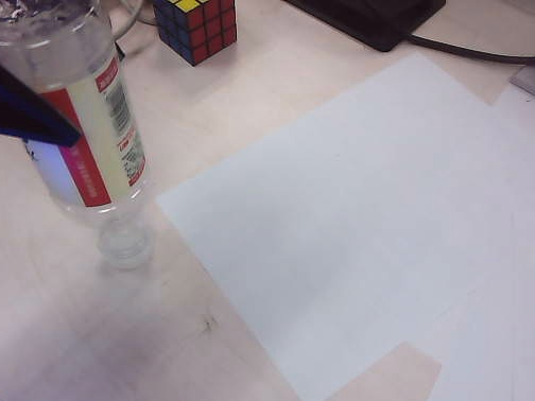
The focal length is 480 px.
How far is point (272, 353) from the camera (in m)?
0.337
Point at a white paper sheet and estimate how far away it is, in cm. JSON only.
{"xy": [343, 230], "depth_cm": 38.2}
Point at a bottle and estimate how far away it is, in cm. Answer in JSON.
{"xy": [55, 45], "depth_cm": 20.6}
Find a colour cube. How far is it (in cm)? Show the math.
Location: (197, 27)
Opposite edges: (158, 32), (236, 32)
Apparent span = 236 − 158 = 78 px
Physical span ≈ 7.8 cm
Distance from the camera = focal length × physical span ÷ apparent span = 480 × 7.8 ÷ 78 = 48.0 cm
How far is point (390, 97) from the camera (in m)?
0.449
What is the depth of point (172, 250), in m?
0.381
